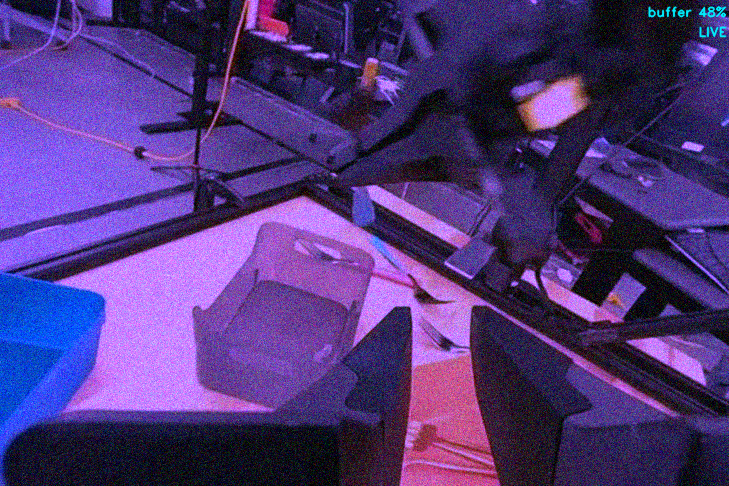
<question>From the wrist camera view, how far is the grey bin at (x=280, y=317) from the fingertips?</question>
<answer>approximately 16.4 inches</answer>
